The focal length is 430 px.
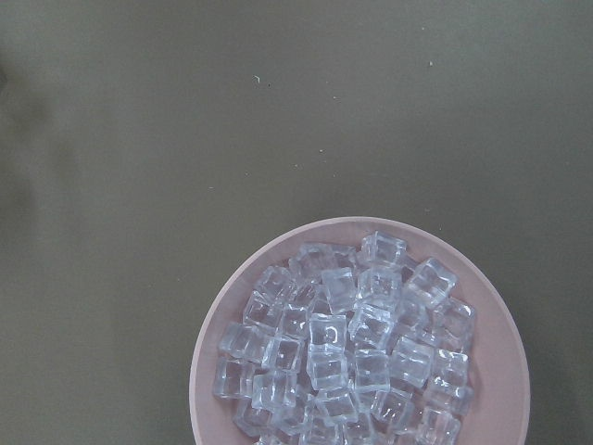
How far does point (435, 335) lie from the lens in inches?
11.32

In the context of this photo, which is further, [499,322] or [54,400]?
[54,400]

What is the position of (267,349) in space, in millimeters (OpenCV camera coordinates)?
(-20, 83, 288)

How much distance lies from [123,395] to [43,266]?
0.407ft

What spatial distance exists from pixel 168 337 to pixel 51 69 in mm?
256

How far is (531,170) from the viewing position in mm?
373

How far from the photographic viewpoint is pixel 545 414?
1.129 feet

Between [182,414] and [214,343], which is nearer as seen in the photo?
[214,343]

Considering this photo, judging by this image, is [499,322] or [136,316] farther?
[136,316]

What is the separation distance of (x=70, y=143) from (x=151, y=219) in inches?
3.84

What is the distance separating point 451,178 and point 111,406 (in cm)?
33.5

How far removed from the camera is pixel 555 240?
365 millimetres

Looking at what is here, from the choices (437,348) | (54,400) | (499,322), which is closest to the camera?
(499,322)

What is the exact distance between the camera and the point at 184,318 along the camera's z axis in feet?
1.147

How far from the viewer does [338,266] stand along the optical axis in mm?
290

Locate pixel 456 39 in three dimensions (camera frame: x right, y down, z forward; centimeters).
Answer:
(14.4, -16.8, 38.9)

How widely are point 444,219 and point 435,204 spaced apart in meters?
0.015

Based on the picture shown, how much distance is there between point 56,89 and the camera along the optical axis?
1.232 feet

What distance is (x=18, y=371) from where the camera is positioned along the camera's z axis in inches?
13.41

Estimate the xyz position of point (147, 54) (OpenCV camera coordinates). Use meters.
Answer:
(-0.132, -0.151, 0.382)

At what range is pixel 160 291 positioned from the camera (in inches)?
13.88

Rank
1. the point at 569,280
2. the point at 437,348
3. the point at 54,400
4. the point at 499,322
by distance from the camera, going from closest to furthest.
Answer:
the point at 499,322 → the point at 437,348 → the point at 54,400 → the point at 569,280

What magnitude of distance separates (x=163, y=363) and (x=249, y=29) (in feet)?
0.974
